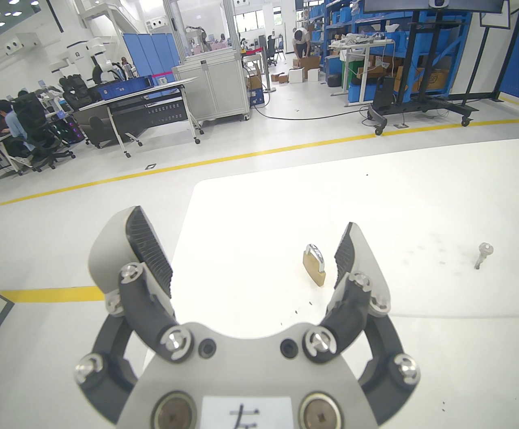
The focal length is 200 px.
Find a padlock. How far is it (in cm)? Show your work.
Position in the image: (312, 258)
Endpoints: (306, 247), (324, 282)
Apparent size = sqrt((324 - 306)**2 + (282 - 247)**2) = 39 px
True size ~ 5.5 cm
Depth = focal length * true size / apparent size = 200 * 5.5 / 39 = 28.2 cm
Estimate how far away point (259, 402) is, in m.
0.048
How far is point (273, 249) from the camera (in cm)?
34.1
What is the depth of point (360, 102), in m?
2.777
